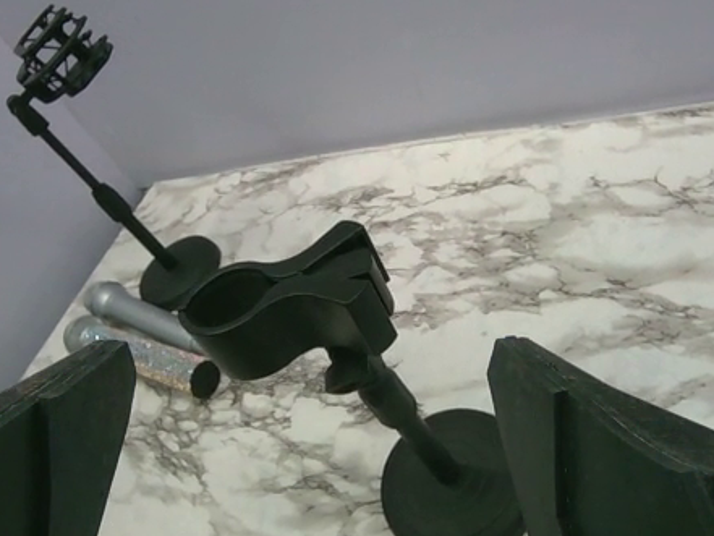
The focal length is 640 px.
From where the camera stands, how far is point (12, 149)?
32.46 inches

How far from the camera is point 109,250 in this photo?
0.884m

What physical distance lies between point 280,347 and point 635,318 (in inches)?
11.59

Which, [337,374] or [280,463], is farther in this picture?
[280,463]

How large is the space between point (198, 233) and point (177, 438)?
0.982 feet

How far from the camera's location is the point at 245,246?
2.446 feet

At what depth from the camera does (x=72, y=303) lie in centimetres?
88.4

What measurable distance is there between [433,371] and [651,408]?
0.421 metres

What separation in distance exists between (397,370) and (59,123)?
25.46 inches

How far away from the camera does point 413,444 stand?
392 mm

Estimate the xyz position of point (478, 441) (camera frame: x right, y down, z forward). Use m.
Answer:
(0.084, 0.120, 0.444)

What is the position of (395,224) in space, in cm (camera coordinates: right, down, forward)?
(3.9, -4.5, 65.4)

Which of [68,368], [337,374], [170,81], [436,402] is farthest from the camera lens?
[170,81]

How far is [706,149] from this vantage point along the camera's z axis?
1.781 ft

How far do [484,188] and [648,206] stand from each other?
15.5 centimetres

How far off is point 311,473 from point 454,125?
1.337 ft

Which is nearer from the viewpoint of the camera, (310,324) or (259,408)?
(310,324)

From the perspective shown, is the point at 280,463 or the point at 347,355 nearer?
the point at 347,355

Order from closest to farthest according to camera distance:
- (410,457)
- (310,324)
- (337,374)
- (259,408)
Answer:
(310,324) < (337,374) < (410,457) < (259,408)

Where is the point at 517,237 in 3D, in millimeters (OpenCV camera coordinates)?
(142, -27, 571)

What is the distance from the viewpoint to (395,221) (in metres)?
0.658

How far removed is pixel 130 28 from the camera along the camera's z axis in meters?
0.746

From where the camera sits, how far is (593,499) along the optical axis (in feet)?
0.306
